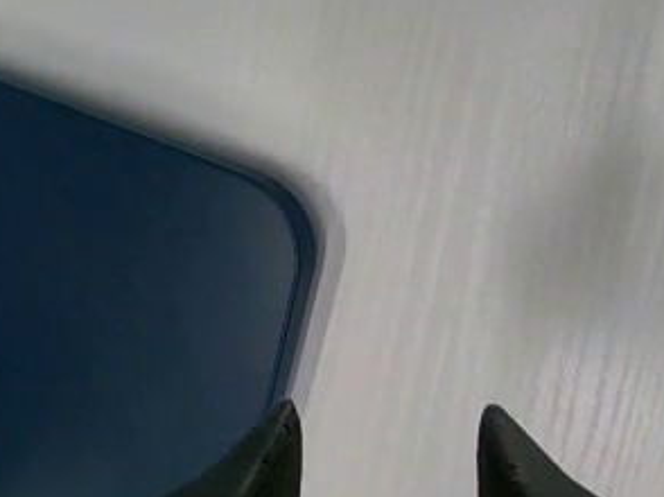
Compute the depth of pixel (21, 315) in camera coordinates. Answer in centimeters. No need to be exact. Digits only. 30
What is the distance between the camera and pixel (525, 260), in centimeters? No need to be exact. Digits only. 22
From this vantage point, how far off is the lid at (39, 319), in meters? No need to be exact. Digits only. 0.30
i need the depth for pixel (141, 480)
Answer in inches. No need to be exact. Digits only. 11
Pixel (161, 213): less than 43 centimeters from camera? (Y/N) Y
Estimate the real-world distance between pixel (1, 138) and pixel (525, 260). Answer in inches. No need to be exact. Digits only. 7
